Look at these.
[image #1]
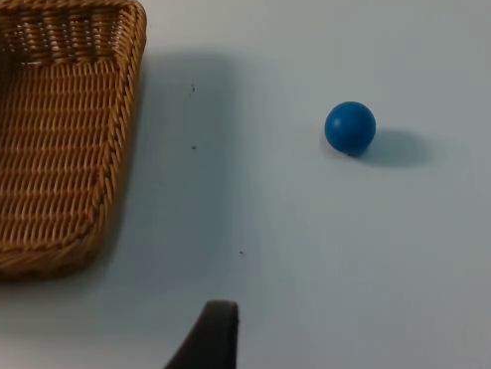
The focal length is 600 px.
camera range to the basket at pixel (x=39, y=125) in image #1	55.0 cm
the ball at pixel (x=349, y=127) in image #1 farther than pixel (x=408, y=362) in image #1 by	9.4 cm
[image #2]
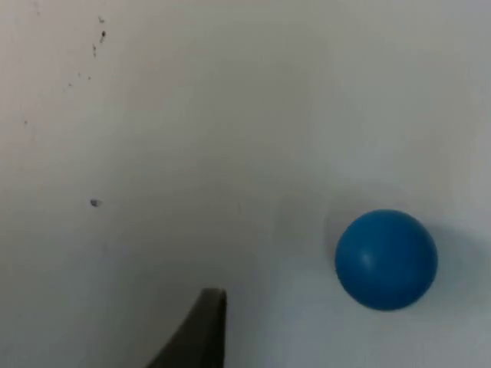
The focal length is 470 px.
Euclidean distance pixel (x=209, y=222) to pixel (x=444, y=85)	13.5 cm
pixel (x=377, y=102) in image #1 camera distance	56.3 cm
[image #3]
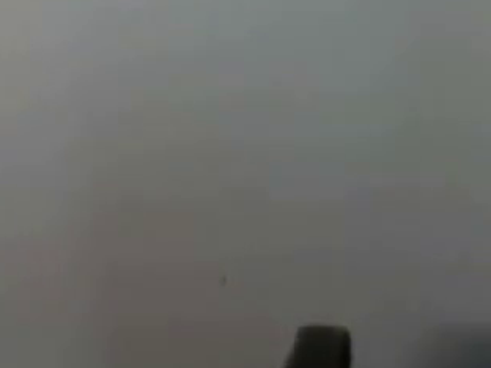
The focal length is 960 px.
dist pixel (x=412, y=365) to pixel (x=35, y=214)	5.9 cm
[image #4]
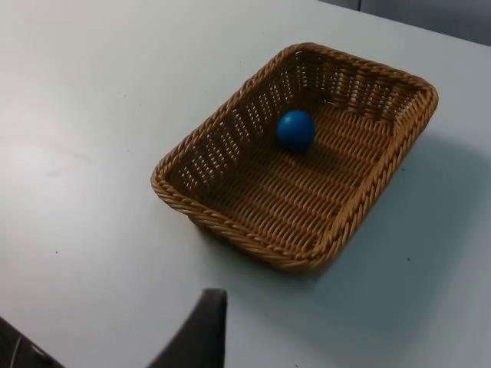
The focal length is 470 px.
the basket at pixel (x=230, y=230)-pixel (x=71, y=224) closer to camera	the basket at pixel (x=230, y=230)
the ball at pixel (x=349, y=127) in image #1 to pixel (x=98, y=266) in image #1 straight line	22.7 cm
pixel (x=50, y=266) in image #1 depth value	42.8 cm
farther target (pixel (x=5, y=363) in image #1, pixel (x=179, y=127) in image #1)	pixel (x=179, y=127) in image #1
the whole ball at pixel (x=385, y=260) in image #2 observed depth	19.6 cm
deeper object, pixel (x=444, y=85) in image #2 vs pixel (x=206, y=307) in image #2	pixel (x=444, y=85) in image #2
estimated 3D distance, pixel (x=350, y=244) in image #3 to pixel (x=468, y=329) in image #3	2.1 cm
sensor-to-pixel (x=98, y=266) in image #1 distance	46.6 cm
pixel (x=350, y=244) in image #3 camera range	13.6 cm
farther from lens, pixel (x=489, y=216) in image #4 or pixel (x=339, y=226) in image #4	pixel (x=489, y=216) in image #4
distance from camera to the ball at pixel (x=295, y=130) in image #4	50.6 cm
